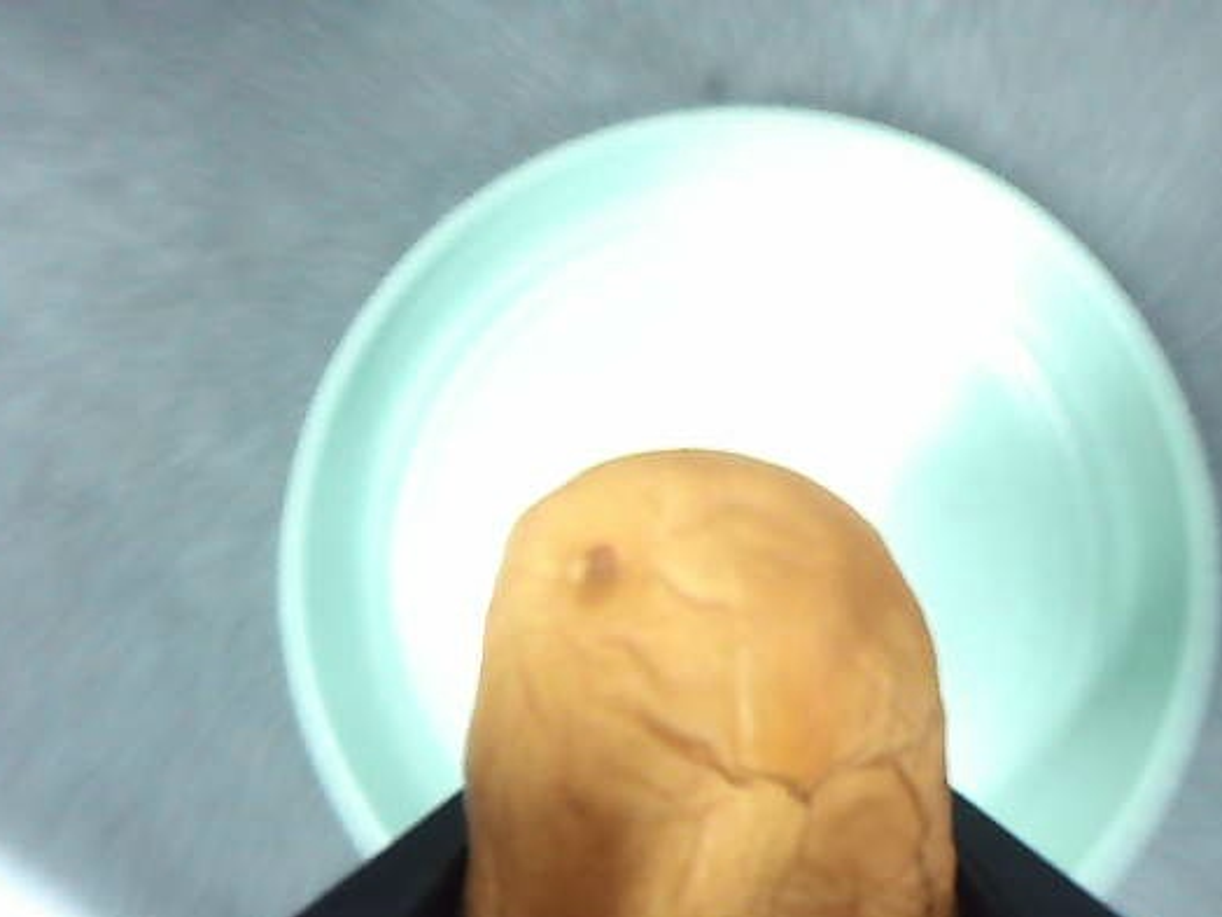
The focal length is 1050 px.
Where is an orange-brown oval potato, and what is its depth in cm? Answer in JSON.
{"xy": [712, 873], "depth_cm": 8.4}
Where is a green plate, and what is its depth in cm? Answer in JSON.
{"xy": [810, 292], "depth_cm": 24.9}
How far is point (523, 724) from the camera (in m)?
0.092
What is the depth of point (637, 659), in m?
0.090
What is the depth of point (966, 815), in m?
0.102
